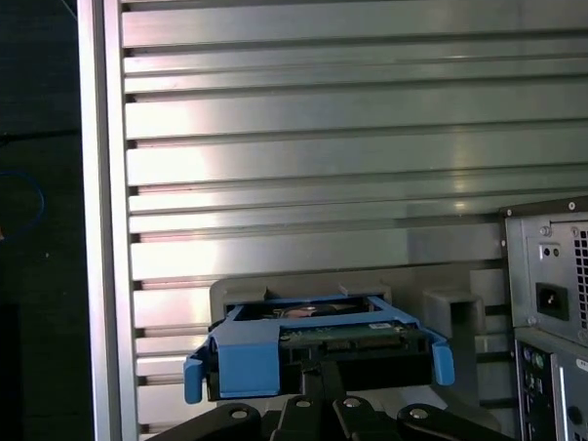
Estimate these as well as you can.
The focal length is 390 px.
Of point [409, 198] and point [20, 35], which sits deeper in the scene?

Point [20, 35].

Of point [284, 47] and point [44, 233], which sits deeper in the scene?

Point [44, 233].

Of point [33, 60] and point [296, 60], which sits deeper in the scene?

Point [33, 60].

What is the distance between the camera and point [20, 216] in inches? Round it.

45 inches.

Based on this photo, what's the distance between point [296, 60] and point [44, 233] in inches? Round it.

44 inches.

